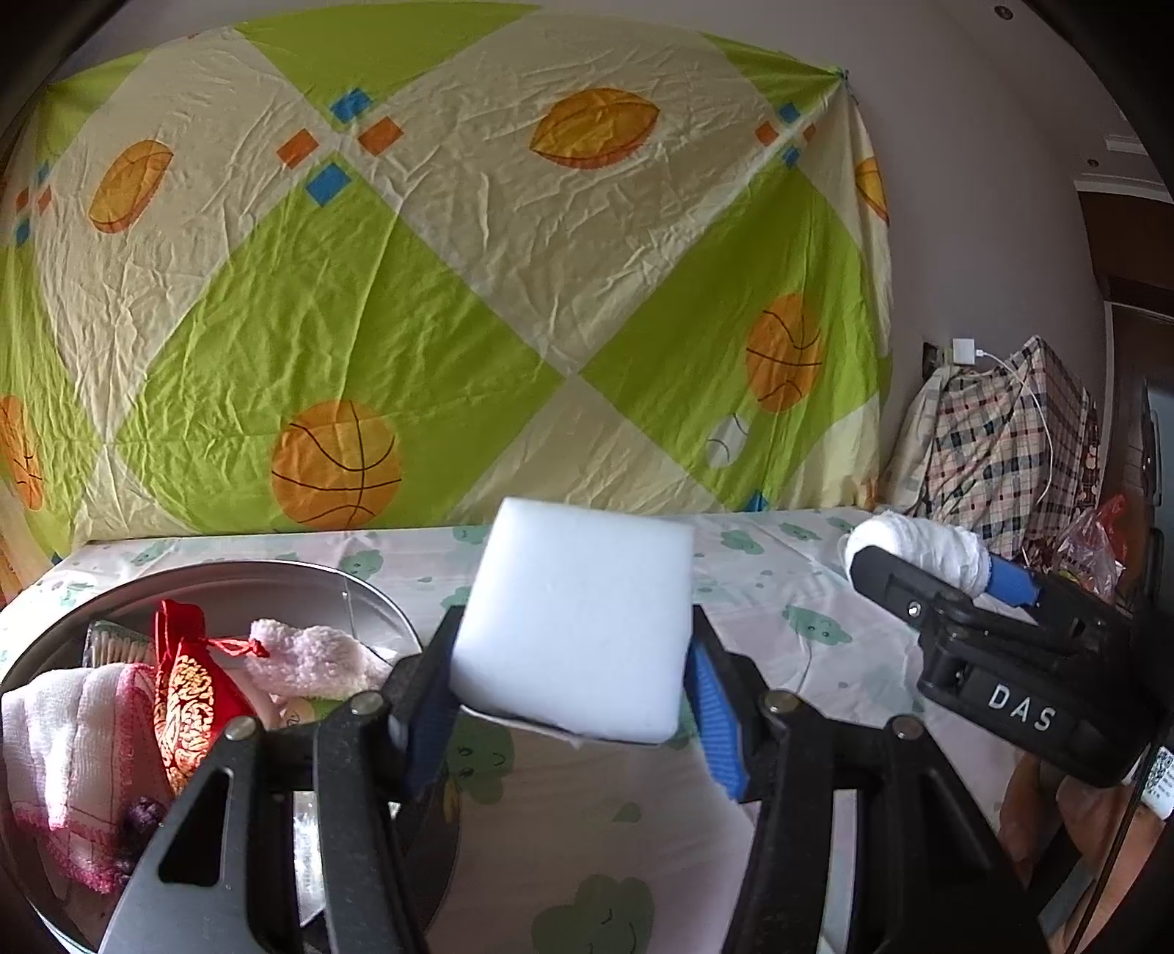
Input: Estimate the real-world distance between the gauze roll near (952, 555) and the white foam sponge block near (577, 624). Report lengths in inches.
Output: 6.3 inches
